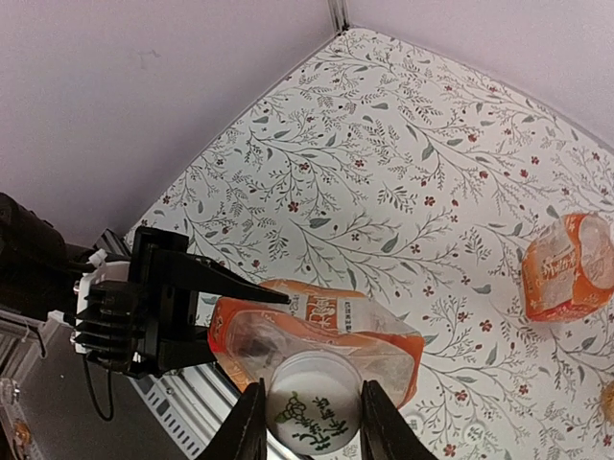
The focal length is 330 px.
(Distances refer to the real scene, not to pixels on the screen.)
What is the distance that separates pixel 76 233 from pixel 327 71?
0.600 metres

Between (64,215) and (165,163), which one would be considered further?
(165,163)

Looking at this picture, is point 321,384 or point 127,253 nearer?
point 321,384

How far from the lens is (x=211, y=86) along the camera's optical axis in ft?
1.926

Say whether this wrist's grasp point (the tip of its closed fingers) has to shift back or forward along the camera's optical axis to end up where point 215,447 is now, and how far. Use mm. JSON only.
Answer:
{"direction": "back", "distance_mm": 35}

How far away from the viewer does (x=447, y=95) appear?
53.8 centimetres

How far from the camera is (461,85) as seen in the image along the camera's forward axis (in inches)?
21.33

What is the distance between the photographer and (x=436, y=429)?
331 millimetres

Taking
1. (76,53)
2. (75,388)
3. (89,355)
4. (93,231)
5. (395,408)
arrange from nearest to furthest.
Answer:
(395,408) → (89,355) → (76,53) → (75,388) → (93,231)

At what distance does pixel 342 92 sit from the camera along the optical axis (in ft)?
1.936

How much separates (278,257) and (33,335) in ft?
1.840

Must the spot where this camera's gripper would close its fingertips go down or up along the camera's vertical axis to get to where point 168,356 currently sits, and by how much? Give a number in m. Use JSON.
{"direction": "down", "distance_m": 0.026}

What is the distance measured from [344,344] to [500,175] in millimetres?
445

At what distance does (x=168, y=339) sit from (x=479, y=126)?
0.554 metres

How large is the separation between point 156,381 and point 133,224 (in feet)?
1.109

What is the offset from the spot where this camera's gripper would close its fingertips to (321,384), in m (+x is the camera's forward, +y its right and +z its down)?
(-0.011, 0.002, -0.009)

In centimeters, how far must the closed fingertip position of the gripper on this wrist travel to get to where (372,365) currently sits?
4.9

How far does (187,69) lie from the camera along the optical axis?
20.60 inches

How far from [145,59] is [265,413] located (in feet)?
1.836

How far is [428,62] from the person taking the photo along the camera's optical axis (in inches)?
22.99

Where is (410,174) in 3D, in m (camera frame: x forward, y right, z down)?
(0.485, 0.157, -0.082)

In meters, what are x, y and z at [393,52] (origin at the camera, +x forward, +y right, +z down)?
(0.616, 0.183, -0.377)

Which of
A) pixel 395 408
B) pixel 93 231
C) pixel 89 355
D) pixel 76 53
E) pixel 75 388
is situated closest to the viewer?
pixel 395 408

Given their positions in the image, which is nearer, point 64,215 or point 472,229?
point 472,229

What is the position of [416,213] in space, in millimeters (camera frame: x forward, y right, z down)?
(457, 157, -21)

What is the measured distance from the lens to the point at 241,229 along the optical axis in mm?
507

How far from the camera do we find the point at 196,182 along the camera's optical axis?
0.571 meters
